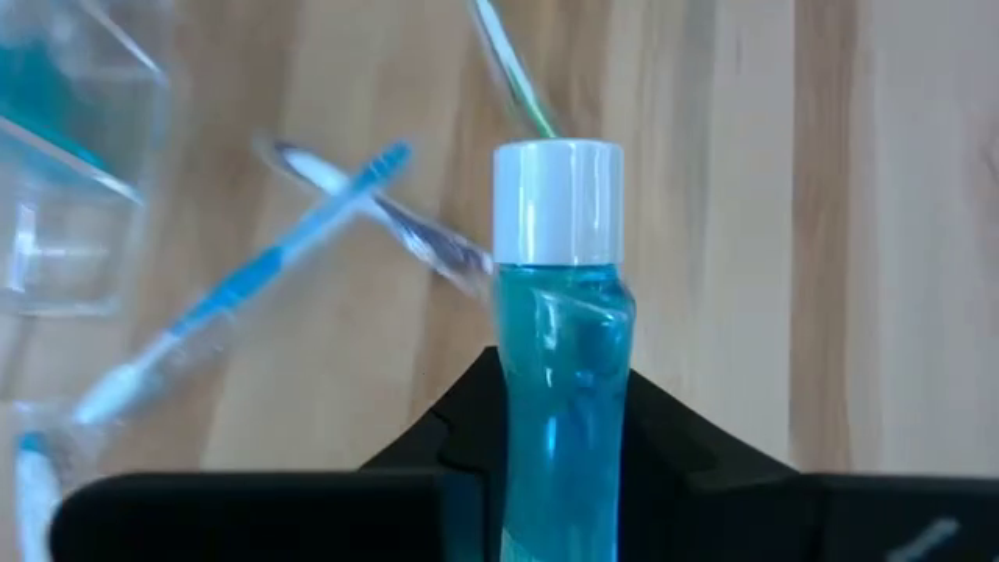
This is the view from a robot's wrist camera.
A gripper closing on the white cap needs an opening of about 2.2 centimeters.
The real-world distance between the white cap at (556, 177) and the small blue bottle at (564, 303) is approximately 2.0 centimeters.
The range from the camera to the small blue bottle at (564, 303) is 7.8 centimeters.
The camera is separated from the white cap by 8.1 centimeters.
